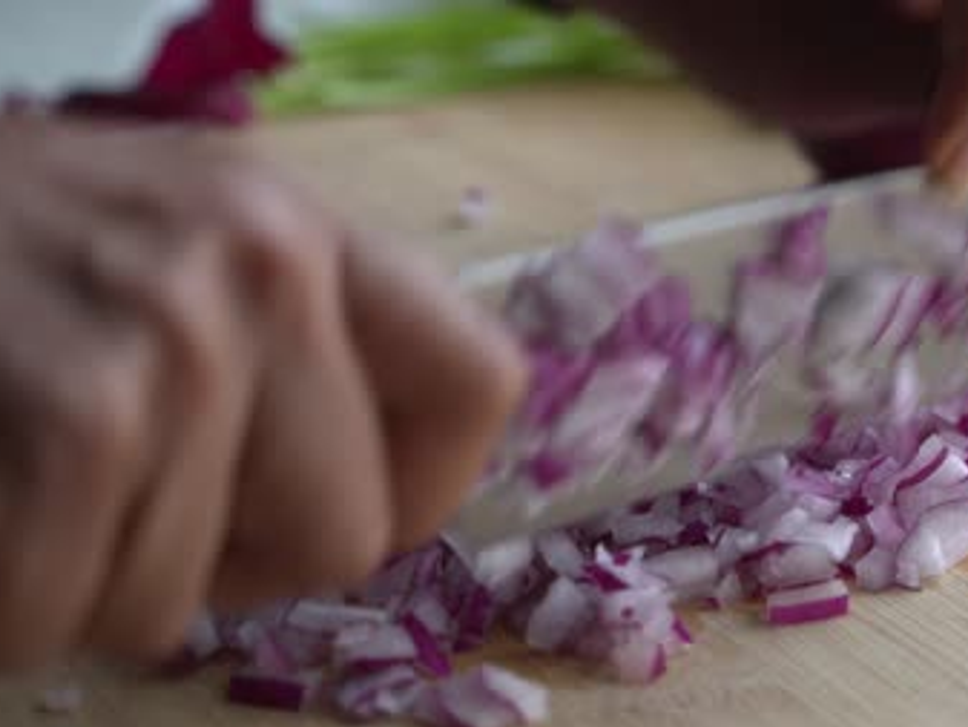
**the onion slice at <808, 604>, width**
0.7 centimetres

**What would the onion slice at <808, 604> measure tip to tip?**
1.6 centimetres

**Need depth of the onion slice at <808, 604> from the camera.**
50.2 centimetres

